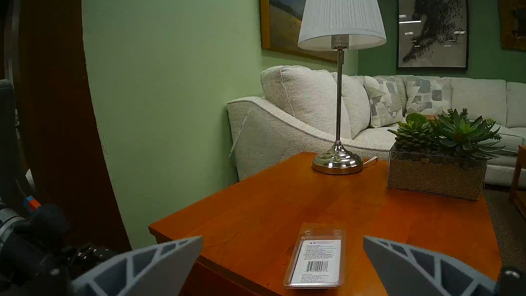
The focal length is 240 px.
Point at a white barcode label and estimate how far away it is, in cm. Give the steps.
Location: (317, 268)
Opposite edges: (296, 262), (339, 262)
Span in the image = 339 - 296 = 43 px
Real span: about 5.6 cm
Depth = focal length * real span / span in the image = 240 * 5.6 / 43 = 31.3 cm
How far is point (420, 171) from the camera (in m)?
0.509
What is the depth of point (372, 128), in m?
1.967
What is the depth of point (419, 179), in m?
0.515
